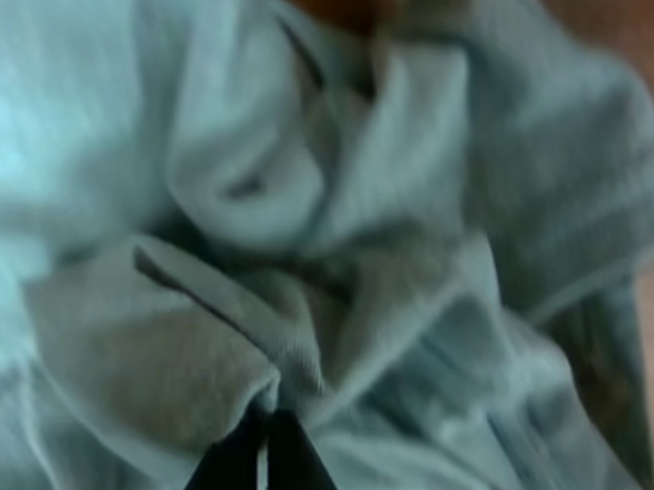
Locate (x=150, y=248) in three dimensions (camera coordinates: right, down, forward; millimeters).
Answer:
(-37, 1, 114)

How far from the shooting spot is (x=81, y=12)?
0.096 m

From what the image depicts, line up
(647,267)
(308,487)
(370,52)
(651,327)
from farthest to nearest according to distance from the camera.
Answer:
(651,327) > (647,267) > (370,52) > (308,487)

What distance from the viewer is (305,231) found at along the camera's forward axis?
0.409 ft

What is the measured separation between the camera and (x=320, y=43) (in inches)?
4.76

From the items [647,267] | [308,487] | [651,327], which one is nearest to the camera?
[308,487]

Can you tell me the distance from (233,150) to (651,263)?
7.79 inches

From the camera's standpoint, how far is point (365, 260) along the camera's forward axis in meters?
0.129

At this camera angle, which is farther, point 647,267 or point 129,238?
point 647,267

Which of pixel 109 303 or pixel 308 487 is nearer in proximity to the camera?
pixel 308 487

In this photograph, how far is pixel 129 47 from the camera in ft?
0.337

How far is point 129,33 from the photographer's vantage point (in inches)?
4.01

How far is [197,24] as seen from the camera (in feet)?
0.343

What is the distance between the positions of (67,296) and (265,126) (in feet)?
0.177

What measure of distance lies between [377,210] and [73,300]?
68mm

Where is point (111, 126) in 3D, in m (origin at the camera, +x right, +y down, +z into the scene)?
(-0.043, -0.024, 0.108)

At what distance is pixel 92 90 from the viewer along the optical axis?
103 mm

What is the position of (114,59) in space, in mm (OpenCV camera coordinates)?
(-41, -36, 102)

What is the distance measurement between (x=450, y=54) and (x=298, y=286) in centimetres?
6.0

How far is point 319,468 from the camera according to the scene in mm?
72

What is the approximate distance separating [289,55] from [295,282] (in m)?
0.049

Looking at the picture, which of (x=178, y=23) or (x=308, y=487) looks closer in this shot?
(x=308, y=487)
